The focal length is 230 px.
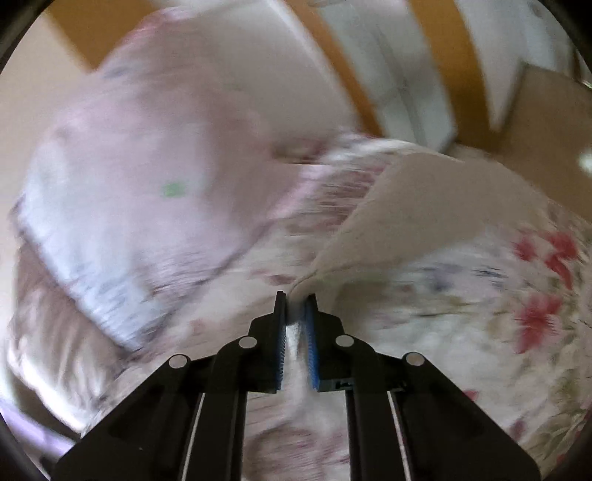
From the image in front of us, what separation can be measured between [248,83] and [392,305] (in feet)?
1.30

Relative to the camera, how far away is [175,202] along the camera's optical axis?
0.25 metres

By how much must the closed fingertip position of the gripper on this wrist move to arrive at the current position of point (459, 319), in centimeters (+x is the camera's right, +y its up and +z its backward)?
(12.7, -2.6, -0.7)

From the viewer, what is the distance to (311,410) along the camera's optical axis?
0.489 feet

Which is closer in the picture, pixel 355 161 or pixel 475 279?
pixel 475 279

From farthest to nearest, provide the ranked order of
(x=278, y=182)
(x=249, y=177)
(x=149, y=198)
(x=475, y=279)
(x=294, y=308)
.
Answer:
(x=278, y=182)
(x=249, y=177)
(x=149, y=198)
(x=475, y=279)
(x=294, y=308)

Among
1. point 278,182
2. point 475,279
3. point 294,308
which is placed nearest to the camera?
point 294,308

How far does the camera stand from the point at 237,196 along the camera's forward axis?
282mm

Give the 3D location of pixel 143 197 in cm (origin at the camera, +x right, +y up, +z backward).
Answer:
(-18.6, 5.2, -23.2)

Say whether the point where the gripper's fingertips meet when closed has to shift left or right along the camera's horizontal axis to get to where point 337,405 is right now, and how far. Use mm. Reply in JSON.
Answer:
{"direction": "right", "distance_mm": 32}

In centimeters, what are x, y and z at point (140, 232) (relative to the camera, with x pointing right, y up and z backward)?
(-19.6, 0.9, -24.2)

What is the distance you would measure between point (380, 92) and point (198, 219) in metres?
0.55

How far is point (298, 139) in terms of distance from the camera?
0.40 metres

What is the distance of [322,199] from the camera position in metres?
0.33

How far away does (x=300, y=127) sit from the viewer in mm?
398

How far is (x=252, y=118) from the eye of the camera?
0.985 feet

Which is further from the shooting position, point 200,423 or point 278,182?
point 278,182

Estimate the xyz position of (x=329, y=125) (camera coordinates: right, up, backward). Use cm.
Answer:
(7.1, 23.5, -42.7)

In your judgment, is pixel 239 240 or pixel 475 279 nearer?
pixel 475 279

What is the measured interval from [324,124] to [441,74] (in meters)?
1.06

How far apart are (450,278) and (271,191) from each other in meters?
0.26

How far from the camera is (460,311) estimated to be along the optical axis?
14.0 cm

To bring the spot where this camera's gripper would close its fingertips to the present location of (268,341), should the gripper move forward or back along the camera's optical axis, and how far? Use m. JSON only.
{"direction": "back", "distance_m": 0.050}

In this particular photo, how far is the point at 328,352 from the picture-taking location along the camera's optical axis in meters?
0.07

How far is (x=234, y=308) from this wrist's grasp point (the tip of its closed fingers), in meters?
0.19

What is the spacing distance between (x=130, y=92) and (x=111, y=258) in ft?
0.75

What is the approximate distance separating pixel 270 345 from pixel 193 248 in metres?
0.23
